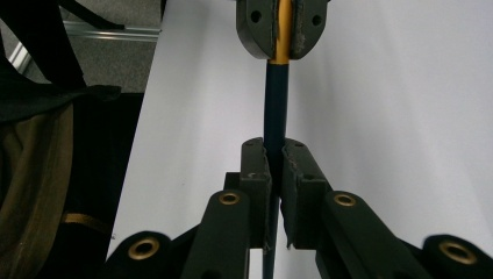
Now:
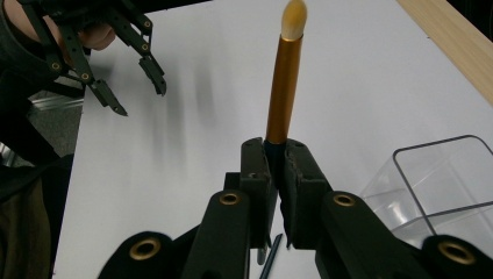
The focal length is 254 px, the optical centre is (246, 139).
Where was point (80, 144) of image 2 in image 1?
[153, 73]
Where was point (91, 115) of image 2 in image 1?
[170, 39]
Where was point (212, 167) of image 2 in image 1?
[336, 150]
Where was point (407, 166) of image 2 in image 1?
out of view
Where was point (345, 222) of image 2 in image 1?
on the gripper
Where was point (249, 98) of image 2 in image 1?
[383, 73]
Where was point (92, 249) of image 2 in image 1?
[163, 220]
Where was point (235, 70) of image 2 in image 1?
[364, 34]
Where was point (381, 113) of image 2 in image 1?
out of view
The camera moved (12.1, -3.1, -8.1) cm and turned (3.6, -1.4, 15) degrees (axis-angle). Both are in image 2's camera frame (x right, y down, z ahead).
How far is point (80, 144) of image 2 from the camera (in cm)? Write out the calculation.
Same point in image 1: (153, 73)
Lens distortion: small
Corrected for the turn = (153, 73) rotated by (-3.6, 1.4, -15) degrees = (149, 115)
Disparity in x = 149 - 80 = 69 px
Pixels from centre = 149 - 246 = -97 px
Depth = (focal length × move right - pixels from centre × move ahead) / disparity = (254 × 12.1 - (-97) × (-8.1)) / 69 = (3073.4 - 785.7) / 69 = 2287.7 / 69 = 33.2 cm
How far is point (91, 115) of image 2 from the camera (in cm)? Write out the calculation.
Same point in image 1: (170, 39)
Lens distortion: small
Corrected for the turn = (170, 39) rotated by (-3.6, 1.4, -15) degrees = (158, 79)
Disparity in x = 158 - 91 = 67 px
Pixels from centre = 158 - 246 = -88 px
Depth = (focal length × move right - pixels from centre × move ahead) / disparity = (254 × 12.1 - (-88) × (-8.1)) / 67 = (3073.4 - 712.8) / 67 = 2360.6 / 67 = 35.2 cm
